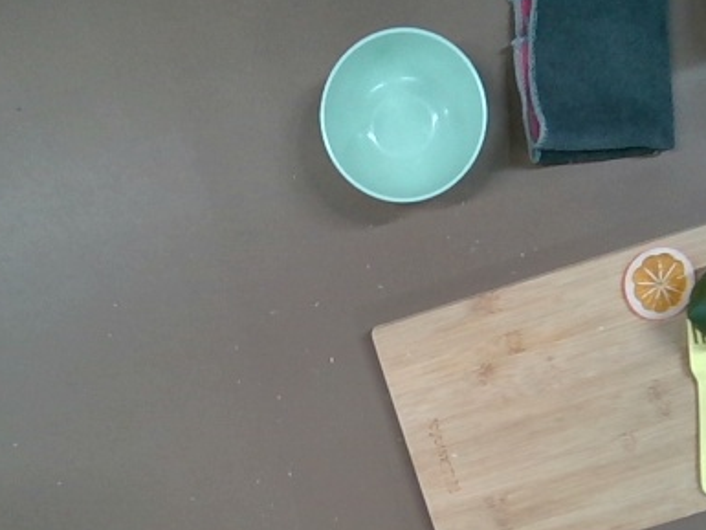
[request] How much jaw opening does the blue bowl @ (402, 109) require, in cm? A rough figure will do.
[reply] Roughly 12 cm.
[request] Distance of the cutting board @ (545, 402) from the lens, in cm? A rough figure will do.
[reply] Roughly 59 cm.
